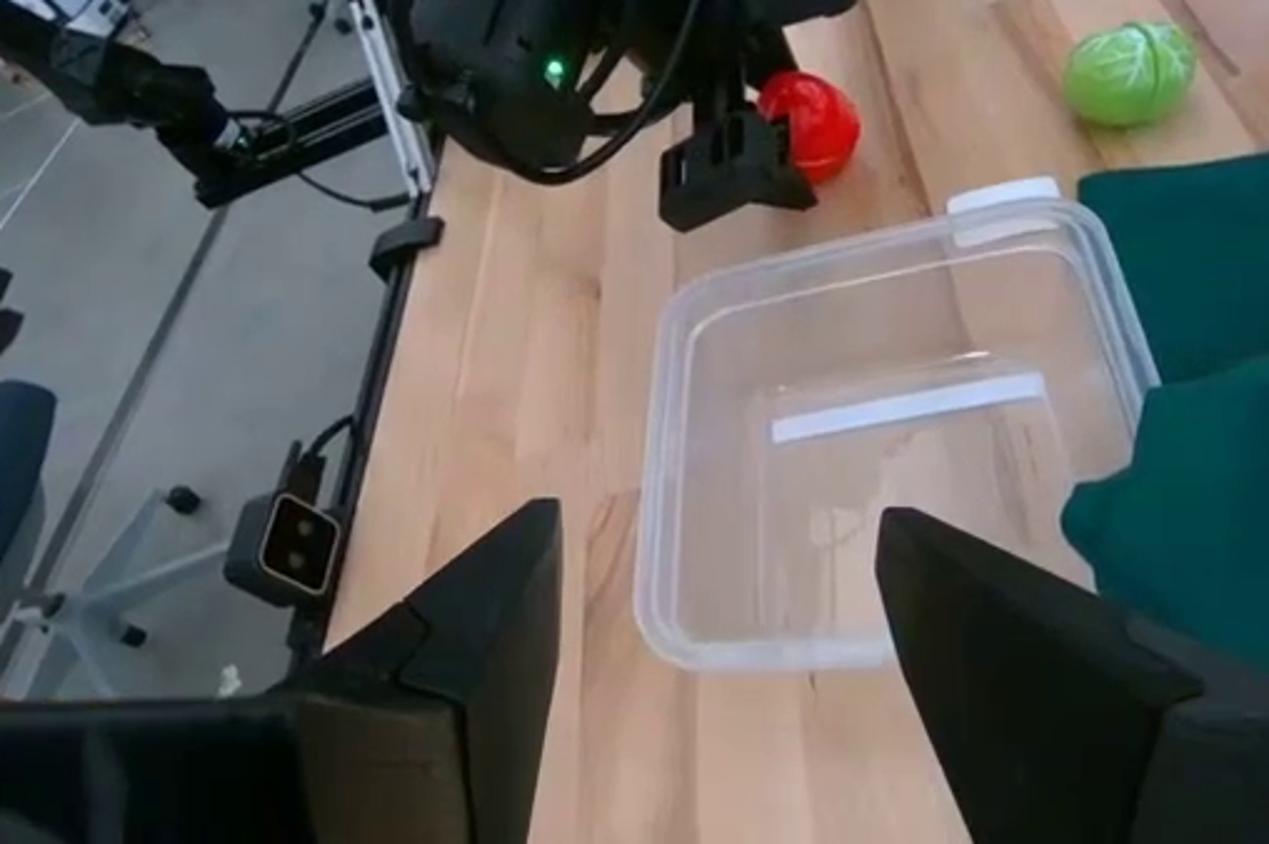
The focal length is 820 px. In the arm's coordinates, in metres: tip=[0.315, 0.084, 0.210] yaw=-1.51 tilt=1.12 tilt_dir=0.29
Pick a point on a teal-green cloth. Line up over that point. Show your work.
Teal-green cloth: at (1260, 533)
Going straight down, the gripper lands: below the picture
Offset right in the picture ≈ 0.095 m
Offset up in the picture ≈ 0.043 m
Picture right, in the arm's axes = (cos(yaw), sin(yaw)) = (cos(-1.51), sin(-1.51)) = (0.061, -0.998)
Picture up, in the arm's axes = (-sin(yaw), cos(yaw)) = (0.998, 0.061)
Move = offset right × picture right + offset up × picture up = 0.095 × (0.061, -0.998) + 0.043 × (0.998, 0.061) = (0.049, -0.092) m
New position = tip + move = (0.315, 0.084) + (0.049, -0.092) = (0.364, -0.008) m
Distance to move = √(0.049² + (-0.092)²) = 0.104 m
Lined up already (within 0.02 m)? 0.104 ≥ 0.02, so no
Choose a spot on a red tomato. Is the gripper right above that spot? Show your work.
Red tomato: at (810, 91)
Going straight down, the gripper lands: below the picture
Offset right in the picture ≈ 0.022 m
Offset up in the picture ≈ 0.349 m
Picture right, in the arm's axes = (cos(yaw), sin(yaw)) = (cos(-1.51), sin(-1.51)) = (0.061, -0.998)
Picture up, in the arm's axes = (-sin(yaw), cos(yaw)) = (0.998, 0.061)
Move = offset right × picture right + offset up × picture up = 0.022 × (0.061, -0.998) + 0.349 × (0.998, 0.061) = (0.350, -0.001) m
New position = tip + move = (0.315, 0.084) + (0.350, -0.001) = (0.665, 0.083) m
Distance to move = √(0.350² + (-0.001)²) = 0.350 m
Lined up (within 0.02 m)? 0.350 ≥ 0.02, so no
